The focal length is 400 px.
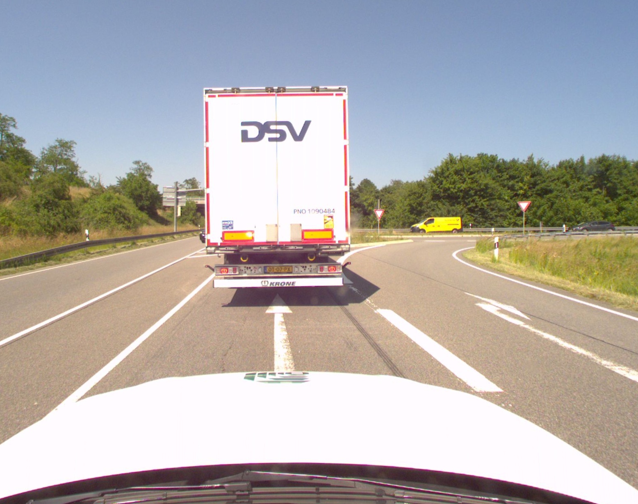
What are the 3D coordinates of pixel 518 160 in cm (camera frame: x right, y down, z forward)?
(2619, -1232, 5630)

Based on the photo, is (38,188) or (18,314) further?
(38,188)

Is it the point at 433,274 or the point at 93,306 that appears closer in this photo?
the point at 93,306

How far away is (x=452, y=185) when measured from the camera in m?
52.2

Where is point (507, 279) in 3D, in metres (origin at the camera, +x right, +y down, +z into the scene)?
(5.03, 0.69, 11.67)

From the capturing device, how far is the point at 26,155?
58.0 m

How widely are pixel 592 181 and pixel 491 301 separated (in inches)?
2381

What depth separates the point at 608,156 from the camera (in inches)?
2269

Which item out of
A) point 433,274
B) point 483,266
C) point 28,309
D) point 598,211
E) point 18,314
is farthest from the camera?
point 598,211

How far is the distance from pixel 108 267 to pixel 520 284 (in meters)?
13.1

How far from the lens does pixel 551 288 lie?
10207 mm

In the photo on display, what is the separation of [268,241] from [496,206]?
51.2 metres

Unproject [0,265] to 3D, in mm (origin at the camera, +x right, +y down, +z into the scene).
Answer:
(-10541, 476, 11974)

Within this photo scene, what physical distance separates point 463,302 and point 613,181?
2428 inches

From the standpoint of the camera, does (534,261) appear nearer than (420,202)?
Yes

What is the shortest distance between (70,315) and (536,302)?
27.7 ft

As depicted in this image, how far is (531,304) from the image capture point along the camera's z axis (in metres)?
7.82

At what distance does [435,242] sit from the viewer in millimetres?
30235

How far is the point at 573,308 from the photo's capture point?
25.6ft

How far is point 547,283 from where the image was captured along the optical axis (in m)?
11.2

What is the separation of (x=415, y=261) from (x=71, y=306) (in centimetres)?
1247

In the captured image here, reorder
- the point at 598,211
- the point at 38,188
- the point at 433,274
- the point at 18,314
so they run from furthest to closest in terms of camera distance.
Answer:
the point at 598,211 → the point at 38,188 → the point at 433,274 → the point at 18,314

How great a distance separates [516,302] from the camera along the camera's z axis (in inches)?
316
